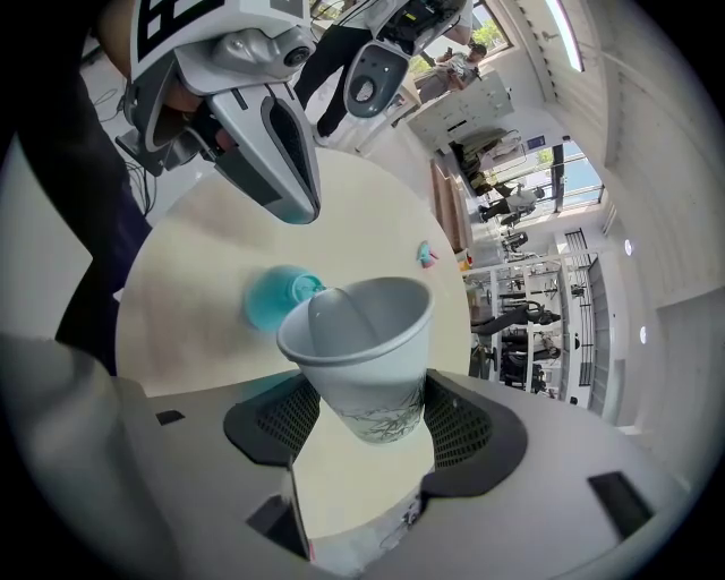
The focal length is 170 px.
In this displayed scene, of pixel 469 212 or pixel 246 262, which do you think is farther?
pixel 469 212

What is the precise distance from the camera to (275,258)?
0.23 metres

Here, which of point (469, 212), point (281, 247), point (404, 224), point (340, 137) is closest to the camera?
point (281, 247)

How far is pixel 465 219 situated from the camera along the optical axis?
8.998 ft

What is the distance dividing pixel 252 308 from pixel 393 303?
0.18 m

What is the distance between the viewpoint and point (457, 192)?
2748 millimetres

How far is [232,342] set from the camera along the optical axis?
0.577 ft

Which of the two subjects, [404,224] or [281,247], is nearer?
[281,247]

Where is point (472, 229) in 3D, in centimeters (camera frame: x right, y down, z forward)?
(207.3, -119.3, 302.9)

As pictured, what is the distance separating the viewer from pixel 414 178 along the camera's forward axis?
2.20 m

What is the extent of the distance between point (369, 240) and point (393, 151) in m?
2.48

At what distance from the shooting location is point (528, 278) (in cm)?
141.6

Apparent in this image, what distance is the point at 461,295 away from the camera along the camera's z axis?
2.197 ft

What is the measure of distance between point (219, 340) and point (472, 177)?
16.354 ft

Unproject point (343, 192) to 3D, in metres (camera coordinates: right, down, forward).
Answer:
(-0.054, -0.202, 0.327)

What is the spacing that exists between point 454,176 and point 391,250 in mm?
3824

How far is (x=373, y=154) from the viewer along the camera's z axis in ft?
5.57
